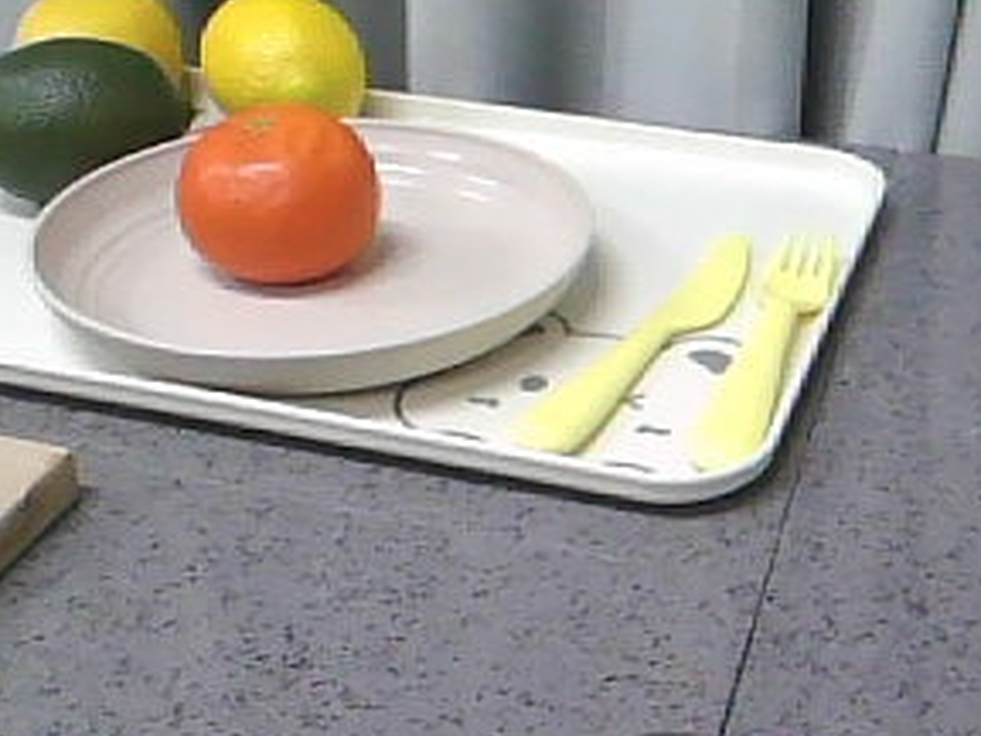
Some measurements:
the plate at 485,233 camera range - 659 millimetres
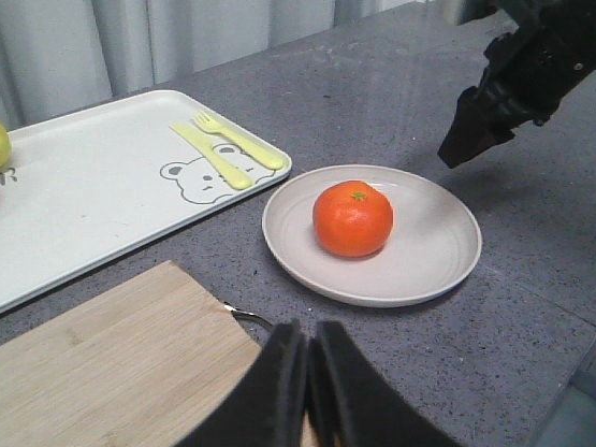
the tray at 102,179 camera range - 558 millimetres
